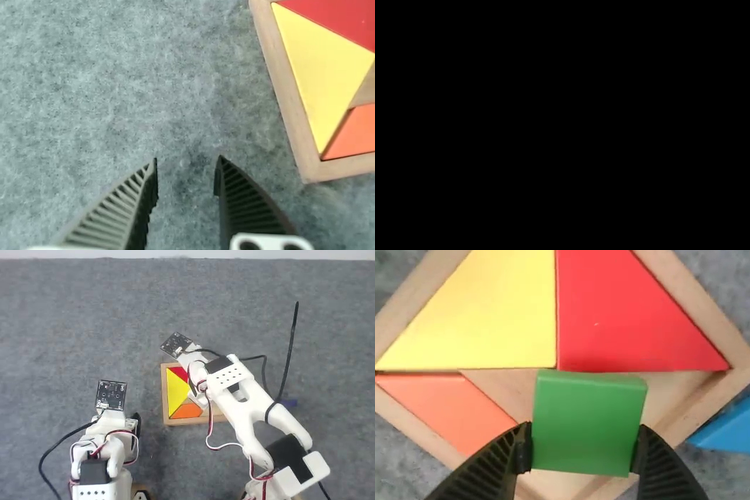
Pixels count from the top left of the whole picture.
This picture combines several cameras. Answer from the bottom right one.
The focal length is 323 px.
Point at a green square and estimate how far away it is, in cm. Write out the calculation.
Position in the image: (588, 423)
Endpoints: (533, 418), (638, 427)
Size in the image = sqrt((638 - 533)**2 + (427 - 418)**2) = 105 px
Actual size ~ 3.5 cm
Distance = focal length * actual size / size in the image = 323 * 3.5 / 105 = 10.8 cm
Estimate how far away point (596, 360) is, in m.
0.13
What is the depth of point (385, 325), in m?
0.12
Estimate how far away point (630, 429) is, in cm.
10.9
